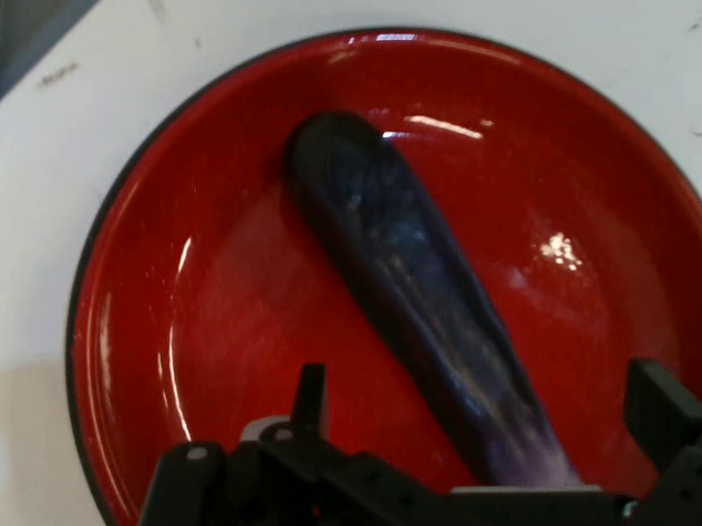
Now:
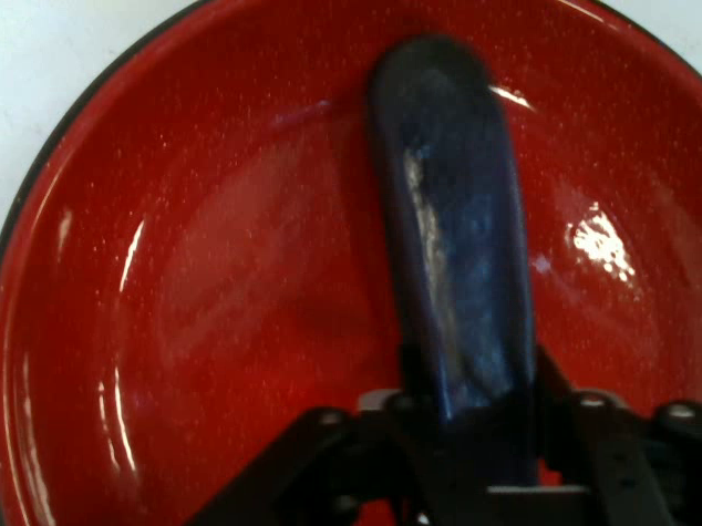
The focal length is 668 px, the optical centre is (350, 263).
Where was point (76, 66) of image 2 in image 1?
[117, 139]
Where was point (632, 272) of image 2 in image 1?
[580, 265]
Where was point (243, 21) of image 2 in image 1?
[250, 93]
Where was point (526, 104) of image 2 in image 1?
[480, 138]
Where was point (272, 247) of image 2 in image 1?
[286, 269]
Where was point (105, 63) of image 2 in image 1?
[140, 135]
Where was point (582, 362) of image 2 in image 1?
[547, 341]
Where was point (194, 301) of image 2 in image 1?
[227, 317]
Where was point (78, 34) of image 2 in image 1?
[116, 114]
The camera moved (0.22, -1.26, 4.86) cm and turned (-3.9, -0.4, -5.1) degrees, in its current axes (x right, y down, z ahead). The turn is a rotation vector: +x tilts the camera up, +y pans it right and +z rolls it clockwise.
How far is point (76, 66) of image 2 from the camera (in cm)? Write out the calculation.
Match in image 1: (117, 139)
Lens distortion: small
Without the rotation = (117, 139) rotated by (3.9, 0.4, 5.1) degrees = (133, 71)
Disparity in x = 133 − 76 = 57 px
Pixels from centre = 133 − 350 = -217 px
Depth = (focal length × move right − pixels from centre × move ahead) ÷ disparity = (668 × 0.22 − (-217) × 4.86) ÷ 57 = (146.96 − (-1054.62)) ÷ 57 = 1201.58 ÷ 57 = 21.1 cm
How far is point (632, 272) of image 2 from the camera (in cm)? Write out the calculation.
Match in image 1: (580, 265)
Lens distortion: small
Without the rotation = (580, 265) rotated by (3.9, 0.4, 5.1) degrees = (586, 240)
Disparity in x = 586 − 632 = -46 px
Pixels from centre = 586 − 350 = 236 px
Depth = (focal length × move right − pixels from centre × move ahead) ÷ disparity = (668 × 0.22 − 236 × 4.86) ÷ (-46) = (146.96 − 1146.96) ÷ (-46) = -1000 ÷ (-46) = 21.7 cm
